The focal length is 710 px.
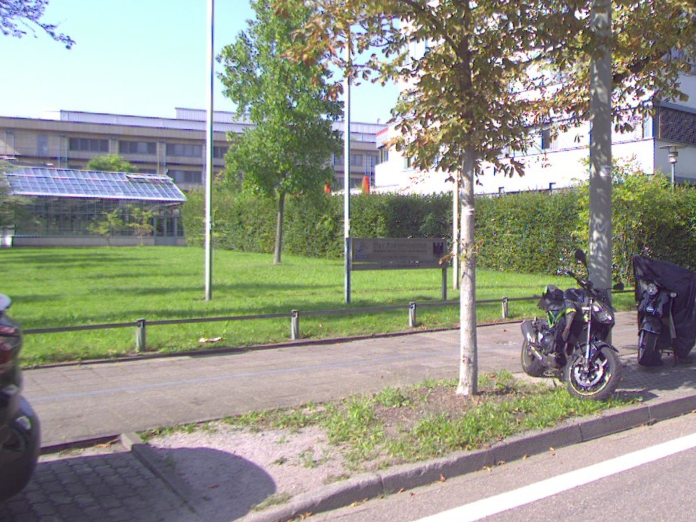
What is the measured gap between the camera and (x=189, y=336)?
32.5ft

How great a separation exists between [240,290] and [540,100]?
8901 mm

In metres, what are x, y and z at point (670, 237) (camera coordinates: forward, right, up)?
(20.81, 9.94, 0.69)

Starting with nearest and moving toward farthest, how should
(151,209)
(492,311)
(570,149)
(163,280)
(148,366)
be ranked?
(148,366), (492,311), (163,280), (570,149), (151,209)

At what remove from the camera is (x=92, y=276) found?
22.8m

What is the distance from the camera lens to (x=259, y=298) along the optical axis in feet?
50.3

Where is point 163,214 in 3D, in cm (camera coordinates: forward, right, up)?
(6143, -1513, 375)

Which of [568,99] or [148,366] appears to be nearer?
[148,366]

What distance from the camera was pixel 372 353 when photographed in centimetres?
926

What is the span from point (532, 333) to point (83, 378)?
4722mm

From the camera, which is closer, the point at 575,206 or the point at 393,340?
the point at 393,340

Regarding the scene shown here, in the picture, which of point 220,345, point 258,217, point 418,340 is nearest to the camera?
point 220,345

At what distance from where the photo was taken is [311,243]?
3905cm

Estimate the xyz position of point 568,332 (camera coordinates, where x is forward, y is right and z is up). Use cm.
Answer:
(685, 219, -69)

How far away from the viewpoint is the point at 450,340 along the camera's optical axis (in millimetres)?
10411

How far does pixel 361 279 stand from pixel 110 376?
1343 centimetres

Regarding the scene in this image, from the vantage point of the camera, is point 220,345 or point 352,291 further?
point 352,291

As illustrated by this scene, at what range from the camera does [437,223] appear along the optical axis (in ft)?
98.3

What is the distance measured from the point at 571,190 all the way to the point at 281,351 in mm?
17138

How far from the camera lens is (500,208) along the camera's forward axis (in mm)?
26641

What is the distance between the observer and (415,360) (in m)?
8.68

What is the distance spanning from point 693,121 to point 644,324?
81.8ft

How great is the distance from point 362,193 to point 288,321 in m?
24.3
